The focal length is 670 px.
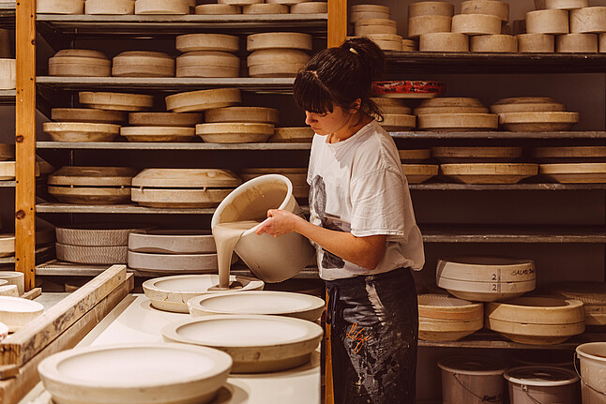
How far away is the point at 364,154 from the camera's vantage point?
6.02ft

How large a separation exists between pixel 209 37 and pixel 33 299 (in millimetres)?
1388

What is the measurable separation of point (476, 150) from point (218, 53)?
1267mm

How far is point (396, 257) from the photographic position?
1940 millimetres

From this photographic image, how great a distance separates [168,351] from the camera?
4.36 ft

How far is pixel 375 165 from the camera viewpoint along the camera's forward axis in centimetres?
181

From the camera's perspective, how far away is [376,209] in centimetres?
178

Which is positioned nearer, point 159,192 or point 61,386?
point 61,386

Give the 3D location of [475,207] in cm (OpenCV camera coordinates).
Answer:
(94, 3, 365)

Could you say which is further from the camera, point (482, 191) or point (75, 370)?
point (482, 191)

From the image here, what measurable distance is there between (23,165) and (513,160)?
2289 mm

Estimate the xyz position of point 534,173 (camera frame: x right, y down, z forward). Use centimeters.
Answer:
(107, -13, 309)

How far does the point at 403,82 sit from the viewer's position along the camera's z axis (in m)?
3.10

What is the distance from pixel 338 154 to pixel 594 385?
172 centimetres

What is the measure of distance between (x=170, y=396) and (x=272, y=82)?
2.13 metres

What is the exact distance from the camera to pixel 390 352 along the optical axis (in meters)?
1.95

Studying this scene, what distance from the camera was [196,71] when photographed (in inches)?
120

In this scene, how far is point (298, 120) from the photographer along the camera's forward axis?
3.60 metres

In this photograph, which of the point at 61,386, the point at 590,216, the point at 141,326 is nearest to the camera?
the point at 61,386

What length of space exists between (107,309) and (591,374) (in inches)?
80.0

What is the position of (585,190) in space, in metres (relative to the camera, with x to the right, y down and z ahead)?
(1.53, -0.06, 3.62)

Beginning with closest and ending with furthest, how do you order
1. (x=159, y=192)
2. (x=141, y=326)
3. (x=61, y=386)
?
(x=61, y=386), (x=141, y=326), (x=159, y=192)
